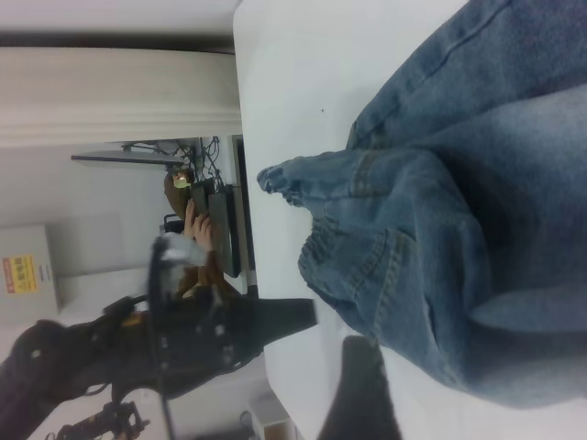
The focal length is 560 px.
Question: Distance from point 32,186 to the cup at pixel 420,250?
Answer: No cup in view, so I can't say.

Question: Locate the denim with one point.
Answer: 459,230

